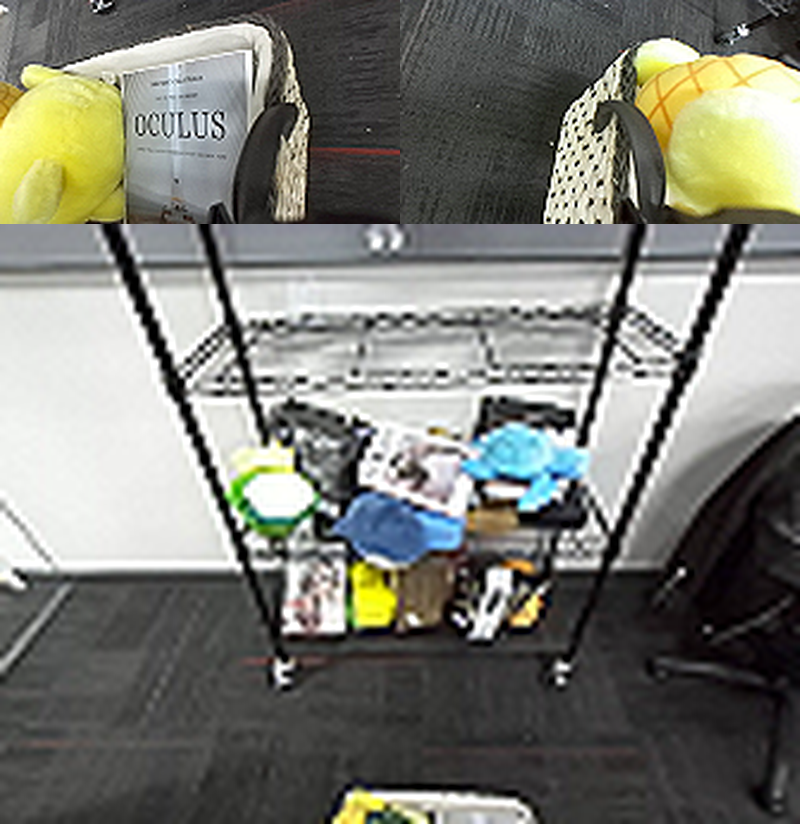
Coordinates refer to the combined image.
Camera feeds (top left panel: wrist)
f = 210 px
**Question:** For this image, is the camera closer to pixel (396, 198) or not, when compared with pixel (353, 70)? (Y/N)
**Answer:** Y

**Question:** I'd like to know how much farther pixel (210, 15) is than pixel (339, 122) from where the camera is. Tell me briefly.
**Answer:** 18.9 centimetres.

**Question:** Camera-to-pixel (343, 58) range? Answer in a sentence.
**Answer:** The depth is 39.5 centimetres.

